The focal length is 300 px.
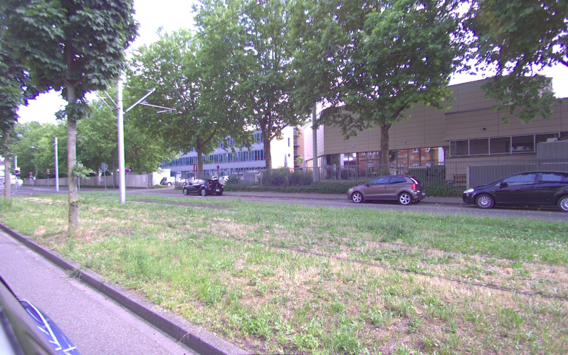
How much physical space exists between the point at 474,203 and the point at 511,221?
5.01 metres

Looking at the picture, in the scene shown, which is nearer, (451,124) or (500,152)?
(451,124)

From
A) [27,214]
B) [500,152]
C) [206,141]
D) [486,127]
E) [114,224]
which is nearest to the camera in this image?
[114,224]

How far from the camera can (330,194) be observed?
70.9ft

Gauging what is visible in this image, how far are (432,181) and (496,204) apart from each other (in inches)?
343

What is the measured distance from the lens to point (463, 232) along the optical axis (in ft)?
21.0

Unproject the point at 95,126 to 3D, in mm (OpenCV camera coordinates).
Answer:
(-25901, -6850, 41608)

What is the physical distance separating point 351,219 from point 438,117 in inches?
775

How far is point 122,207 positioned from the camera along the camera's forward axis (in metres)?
14.8

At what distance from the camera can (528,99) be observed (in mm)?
12839

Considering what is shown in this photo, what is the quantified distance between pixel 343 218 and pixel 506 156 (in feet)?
47.1

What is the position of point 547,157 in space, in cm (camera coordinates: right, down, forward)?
(1282, -88, 1412)

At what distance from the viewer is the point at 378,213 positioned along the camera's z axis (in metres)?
9.97

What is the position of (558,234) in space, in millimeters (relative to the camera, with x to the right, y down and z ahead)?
(5975, 1210, 6315)

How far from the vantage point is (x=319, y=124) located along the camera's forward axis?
21.6m

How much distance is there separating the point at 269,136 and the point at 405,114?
12.1m

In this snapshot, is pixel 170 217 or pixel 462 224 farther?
pixel 170 217

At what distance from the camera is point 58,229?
27.9 ft

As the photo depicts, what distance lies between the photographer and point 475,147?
22292mm

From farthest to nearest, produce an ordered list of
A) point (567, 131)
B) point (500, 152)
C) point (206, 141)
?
1. point (206, 141)
2. point (500, 152)
3. point (567, 131)

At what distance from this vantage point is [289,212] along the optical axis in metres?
11.1

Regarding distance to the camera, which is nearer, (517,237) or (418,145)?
(517,237)

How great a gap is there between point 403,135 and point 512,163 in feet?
30.2
